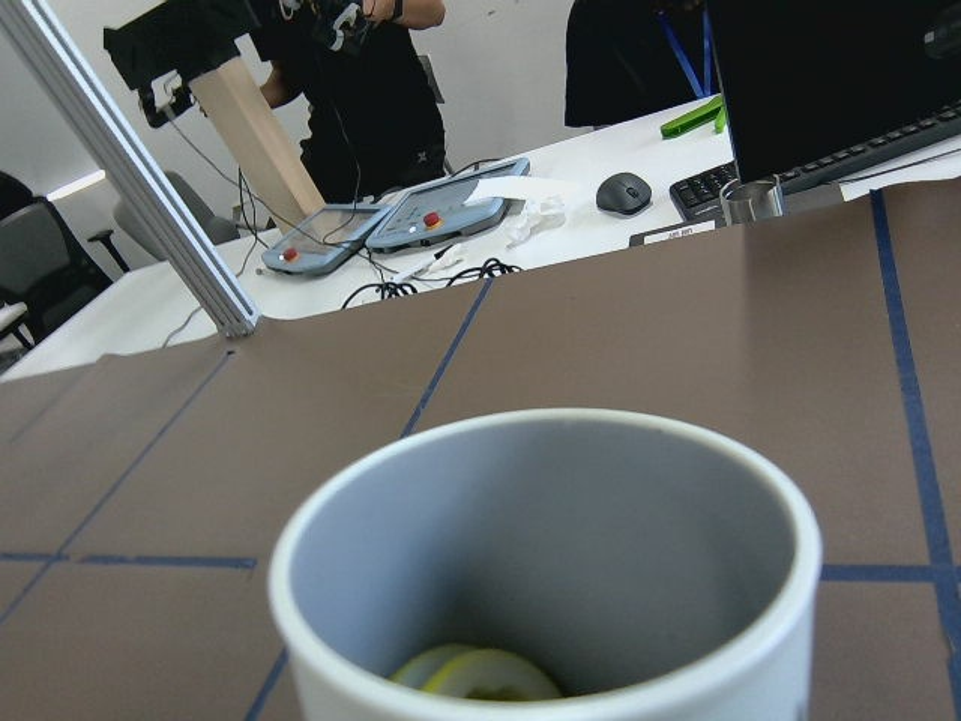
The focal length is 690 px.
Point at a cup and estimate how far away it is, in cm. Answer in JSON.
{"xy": [632, 552], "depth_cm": 12.8}
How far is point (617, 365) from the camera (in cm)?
59.2
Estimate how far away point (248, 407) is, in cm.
82.5
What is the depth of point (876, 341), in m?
0.49
